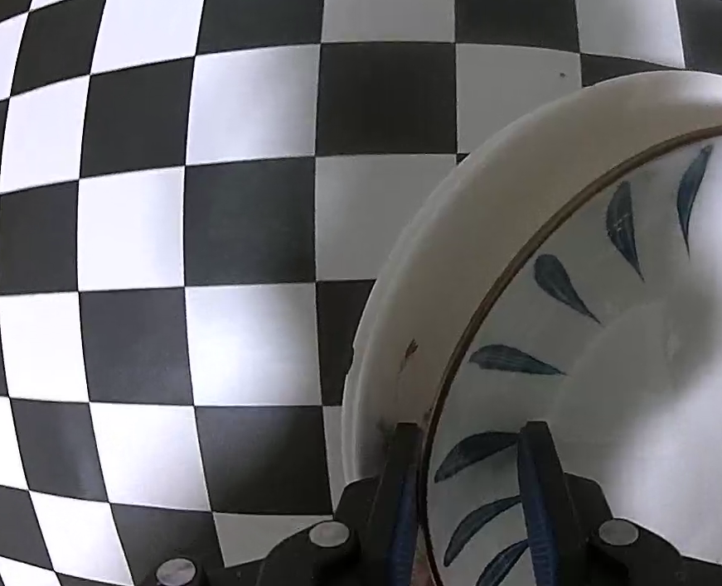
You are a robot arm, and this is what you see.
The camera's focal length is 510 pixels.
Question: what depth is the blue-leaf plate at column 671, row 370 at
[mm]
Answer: 126

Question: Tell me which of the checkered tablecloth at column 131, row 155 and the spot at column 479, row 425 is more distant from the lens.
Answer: checkered tablecloth at column 131, row 155

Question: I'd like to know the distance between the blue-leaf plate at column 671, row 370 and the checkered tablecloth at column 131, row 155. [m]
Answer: 0.185

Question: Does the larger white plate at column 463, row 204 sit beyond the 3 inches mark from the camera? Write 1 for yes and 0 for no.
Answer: 1

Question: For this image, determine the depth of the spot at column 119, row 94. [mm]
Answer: 155

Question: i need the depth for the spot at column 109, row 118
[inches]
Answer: 6.1

